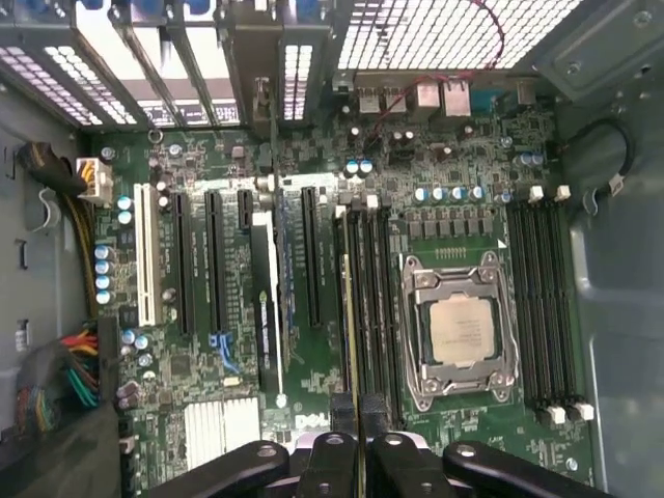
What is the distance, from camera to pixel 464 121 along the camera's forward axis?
0.270m

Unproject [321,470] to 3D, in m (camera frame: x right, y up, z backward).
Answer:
(-0.002, -0.052, -0.099)

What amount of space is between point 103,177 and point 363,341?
188mm

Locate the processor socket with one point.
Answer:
[461,332]

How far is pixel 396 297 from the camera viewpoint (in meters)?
0.277

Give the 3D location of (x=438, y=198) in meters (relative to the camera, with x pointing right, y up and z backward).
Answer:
(0.073, 0.038, -0.276)

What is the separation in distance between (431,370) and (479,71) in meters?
0.193

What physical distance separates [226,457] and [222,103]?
197 millimetres

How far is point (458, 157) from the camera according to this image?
11.36 inches

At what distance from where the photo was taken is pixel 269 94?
20.7 cm

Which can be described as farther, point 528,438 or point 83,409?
point 528,438

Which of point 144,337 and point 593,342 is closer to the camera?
point 144,337

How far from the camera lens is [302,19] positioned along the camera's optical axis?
16.7 centimetres

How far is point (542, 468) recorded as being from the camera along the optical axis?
0.329 feet

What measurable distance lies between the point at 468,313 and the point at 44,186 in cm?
26.2

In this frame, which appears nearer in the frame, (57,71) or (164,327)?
(57,71)

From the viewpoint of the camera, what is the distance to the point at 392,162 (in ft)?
0.917

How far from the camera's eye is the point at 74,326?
0.236 meters
